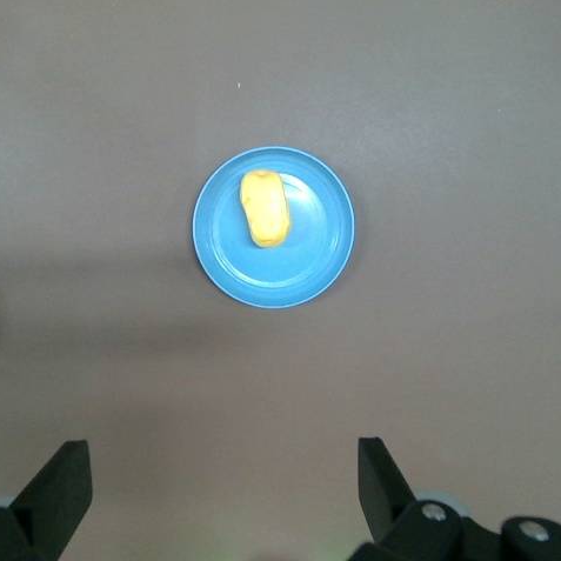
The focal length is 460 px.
My fingers reach the yellow potato near (x=264, y=195) once I move 1.0 inches right, 4.5 inches up and 14.7 inches forward.
Aiming the tool tip at the plate near (x=284, y=275) without moving forward requires 2.1 inches right and 0.7 inches up.
Along the tool axis, the plate near (x=284, y=275) sits beyond the tool tip by 16.7 inches.
